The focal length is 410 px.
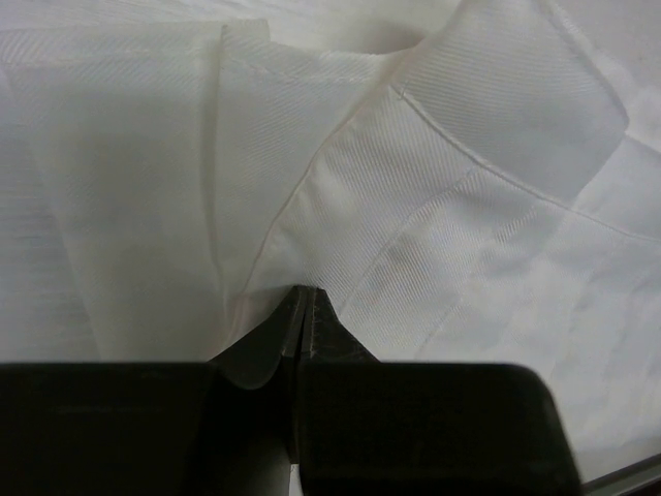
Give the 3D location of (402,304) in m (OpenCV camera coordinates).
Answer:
(0.031, 0.020, 0.158)

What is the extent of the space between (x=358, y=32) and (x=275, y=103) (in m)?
0.034

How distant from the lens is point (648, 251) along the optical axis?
21.6 cm

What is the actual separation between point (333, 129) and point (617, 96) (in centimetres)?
12.2

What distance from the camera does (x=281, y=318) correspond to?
10.9 cm

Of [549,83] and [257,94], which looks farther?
[549,83]

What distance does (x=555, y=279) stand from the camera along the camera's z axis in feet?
0.648

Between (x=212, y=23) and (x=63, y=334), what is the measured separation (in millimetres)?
100

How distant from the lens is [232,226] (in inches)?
4.81

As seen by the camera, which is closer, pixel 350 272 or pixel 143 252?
pixel 143 252

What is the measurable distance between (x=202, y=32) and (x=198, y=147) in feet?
0.092

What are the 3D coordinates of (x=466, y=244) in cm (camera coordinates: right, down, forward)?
(5.6, -0.3, 15.7)

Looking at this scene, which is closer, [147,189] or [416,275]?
[147,189]

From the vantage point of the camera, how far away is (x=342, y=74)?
11.8 cm

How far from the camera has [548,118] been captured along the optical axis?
0.148 metres

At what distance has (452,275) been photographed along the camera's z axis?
0.527 feet

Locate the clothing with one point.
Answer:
(465,207)

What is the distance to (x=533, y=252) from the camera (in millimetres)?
180
